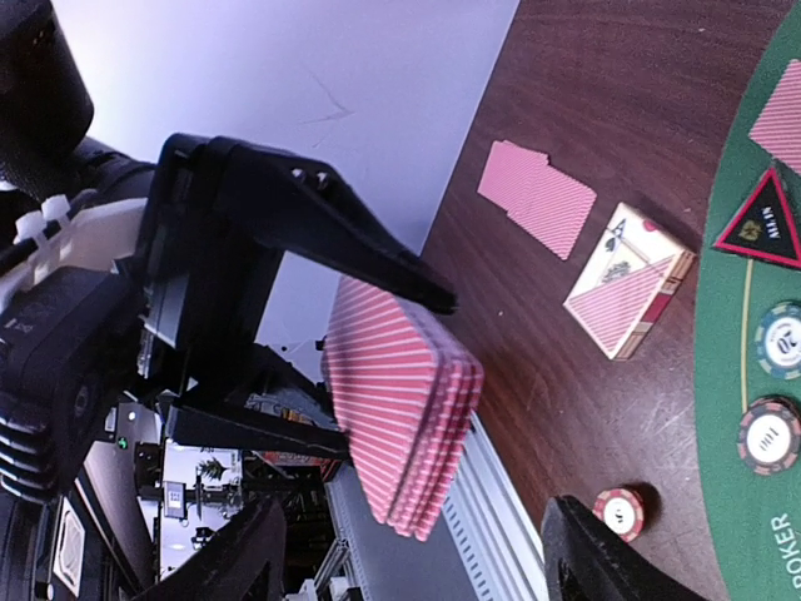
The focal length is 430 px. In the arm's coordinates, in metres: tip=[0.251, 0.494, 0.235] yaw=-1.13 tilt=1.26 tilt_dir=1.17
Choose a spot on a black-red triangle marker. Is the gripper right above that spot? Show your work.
Black-red triangle marker: at (760, 232)
Where the gripper would land: (413, 525)
Error right in the image: about 0.040 m
Error up in the image: about 0.114 m
Image right, in the arm's axes = (cos(yaw), sin(yaw)) = (cos(-1.13), sin(-1.13)) = (0.427, -0.904)
Image up, in the arm's axes = (-sin(yaw), cos(yaw)) = (0.904, 0.427)
Move = error right * image right + error up * image up = 0.040 * (0.427, -0.904) + 0.114 * (0.904, 0.427) = (0.120, 0.013) m
New position = tip + move = (0.251, 0.494) + (0.120, 0.013) = (0.371, 0.507) m
Length of the move = sqrt(0.120^2 + 0.013^2) = 0.121 m
Lined up (within 0.02 m)? 0.121 >= 0.02, so no
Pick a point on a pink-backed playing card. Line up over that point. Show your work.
Pink-backed playing card: at (552, 213)
Where the gripper would land: (413, 525)
Error right in the image: about -0.127 m (measured parallel to the ground, though from here the point appears right of the landing spot)
Error up in the image: about 0.217 m
Image right, in the arm's axes = (cos(yaw), sin(yaw)) = (cos(-1.13), sin(-1.13)) = (0.427, -0.904)
Image up, in the arm's axes = (-sin(yaw), cos(yaw)) = (0.904, 0.427)
Move = error right * image right + error up * image up = -0.127 * (0.427, -0.904) + 0.217 * (0.904, 0.427) = (0.142, 0.207) m
New position = tip + move = (0.251, 0.494) + (0.142, 0.207) = (0.393, 0.701) m
Length of the move = sqrt(0.142^2 + 0.207^2) = 0.251 m
Lined up before the move (within 0.02 m)? 0.251 >= 0.02, so no
